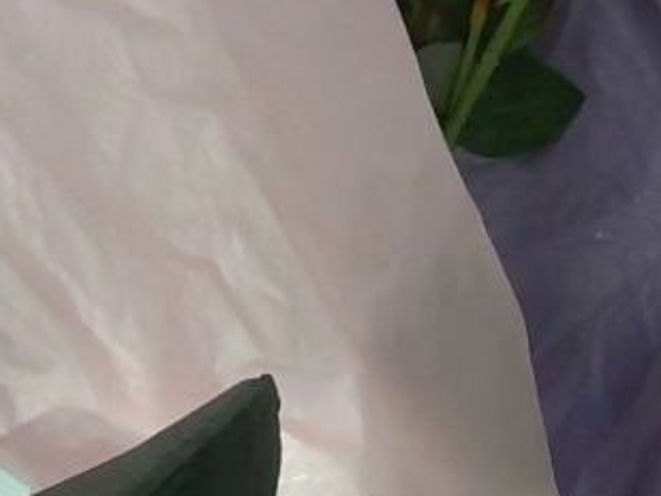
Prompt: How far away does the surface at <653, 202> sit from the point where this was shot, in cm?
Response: 27.2

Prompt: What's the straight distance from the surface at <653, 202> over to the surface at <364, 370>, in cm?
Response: 12.7

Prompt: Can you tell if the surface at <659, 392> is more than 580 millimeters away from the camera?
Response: No.

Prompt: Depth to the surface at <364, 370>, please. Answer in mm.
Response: 194

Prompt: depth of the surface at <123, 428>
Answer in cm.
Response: 25.6

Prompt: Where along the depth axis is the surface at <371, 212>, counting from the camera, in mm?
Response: 164

